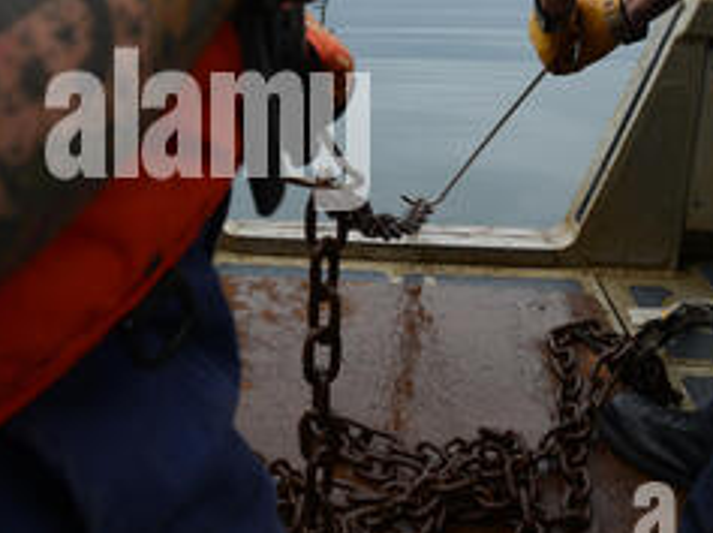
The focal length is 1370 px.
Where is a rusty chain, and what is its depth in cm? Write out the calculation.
Position in the image: (452, 477)
Opposite edges: (275, 477), (675, 392)
Span in the image = √((675 − 275)² + (477 − 392)²) = 409 px
True span ≈ 72.3 cm
Distance = focal length × true span / span in the image = 1370 × 72.3 / 409 = 242.2 cm
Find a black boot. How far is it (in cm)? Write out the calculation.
Position in the image: (657, 438)
Opposite edges: (600, 414), (708, 459)
Span in the image = √((708 − 600)² + (459 − 414)²) = 117 px
True span ≈ 21.7 cm
Distance = focal length × true span / span in the image = 1370 × 21.7 / 117 = 254.1 cm
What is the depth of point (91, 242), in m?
1.321
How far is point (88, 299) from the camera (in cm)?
131.7
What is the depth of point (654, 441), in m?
2.537
